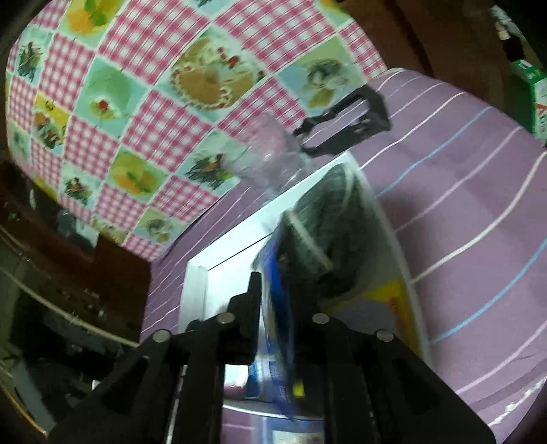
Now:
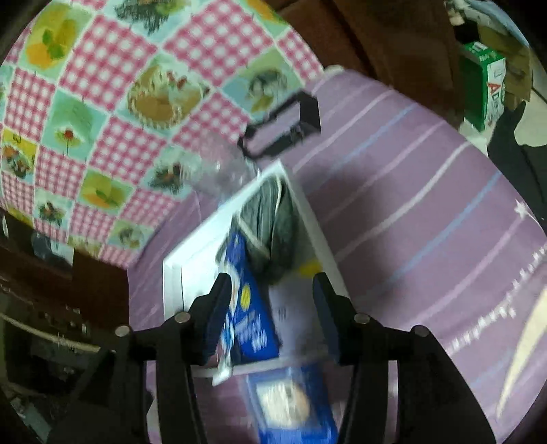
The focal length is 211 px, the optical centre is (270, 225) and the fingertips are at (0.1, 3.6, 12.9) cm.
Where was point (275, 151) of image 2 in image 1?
[336, 149]
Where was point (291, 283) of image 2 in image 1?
[353, 307]
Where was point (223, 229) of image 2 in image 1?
[266, 231]
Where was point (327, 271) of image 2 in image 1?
[410, 298]
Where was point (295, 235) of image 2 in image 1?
[365, 244]
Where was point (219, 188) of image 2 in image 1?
[268, 182]
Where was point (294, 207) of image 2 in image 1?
[367, 209]
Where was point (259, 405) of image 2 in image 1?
out of view
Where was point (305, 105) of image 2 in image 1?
[373, 98]
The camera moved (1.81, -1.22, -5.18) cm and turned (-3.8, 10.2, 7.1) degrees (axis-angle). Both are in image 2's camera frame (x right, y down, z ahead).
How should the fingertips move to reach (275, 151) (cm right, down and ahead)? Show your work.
Same point in image 1: (336, 149)
Lens distortion: too large to triangulate
Depth ≈ 28.7 cm
Right of the camera ≈ 0.6 cm
Down from the camera ≈ -10.5 cm
From the fingertips = (right, down, depth) − fingertips = (0.6, -10.5, 28.7) − (0.1, 3.6, 12.9) = (0.5, -14.1, 15.8) cm
Would closing now pinch that exact spot? no
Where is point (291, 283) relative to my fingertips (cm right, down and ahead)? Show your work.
Same point in image 1: (353, 307)
Lens distortion: too large to triangulate
Depth ≈ 16.3 cm
Right of the camera ≈ 1.6 cm
Down from the camera ≈ 4.7 cm
From the fingertips = (right, down, depth) − fingertips = (1.6, 4.7, 16.3) − (0.1, 3.6, 12.9) = (1.5, 1.1, 3.4) cm
Would closing now pinch that exact spot? no
